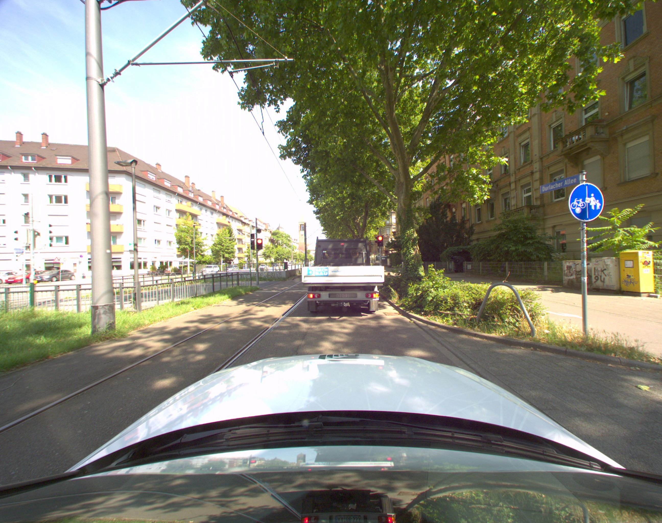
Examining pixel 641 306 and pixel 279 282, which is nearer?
pixel 641 306

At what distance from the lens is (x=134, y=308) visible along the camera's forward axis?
7424 millimetres

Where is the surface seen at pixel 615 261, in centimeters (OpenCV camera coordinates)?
(887, 4, 783)

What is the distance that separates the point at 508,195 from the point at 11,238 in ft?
200

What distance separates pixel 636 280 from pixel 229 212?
78.8 m

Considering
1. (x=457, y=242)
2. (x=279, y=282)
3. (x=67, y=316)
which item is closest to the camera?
(x=67, y=316)

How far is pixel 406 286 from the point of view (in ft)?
30.2

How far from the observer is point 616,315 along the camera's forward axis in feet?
18.7

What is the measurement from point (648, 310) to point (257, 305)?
1075cm

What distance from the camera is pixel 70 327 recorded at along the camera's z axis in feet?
18.5

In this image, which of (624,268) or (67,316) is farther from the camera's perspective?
(624,268)

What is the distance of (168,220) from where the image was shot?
1806 inches

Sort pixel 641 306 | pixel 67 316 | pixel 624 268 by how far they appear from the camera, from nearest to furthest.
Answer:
pixel 641 306 → pixel 67 316 → pixel 624 268

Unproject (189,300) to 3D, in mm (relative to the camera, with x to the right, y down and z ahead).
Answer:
(-5143, 1429, 8741)

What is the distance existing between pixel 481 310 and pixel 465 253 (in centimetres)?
1956

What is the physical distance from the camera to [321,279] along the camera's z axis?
6332 millimetres

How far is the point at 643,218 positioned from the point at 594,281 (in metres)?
8.43

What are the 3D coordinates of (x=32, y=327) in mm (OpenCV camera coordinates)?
(-6769, 1496, 5538)

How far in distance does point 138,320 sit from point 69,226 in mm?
43901

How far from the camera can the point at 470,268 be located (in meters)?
17.4

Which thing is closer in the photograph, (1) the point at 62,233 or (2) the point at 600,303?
(2) the point at 600,303

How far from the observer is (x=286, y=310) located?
7.71 metres

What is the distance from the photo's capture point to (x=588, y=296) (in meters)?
7.81
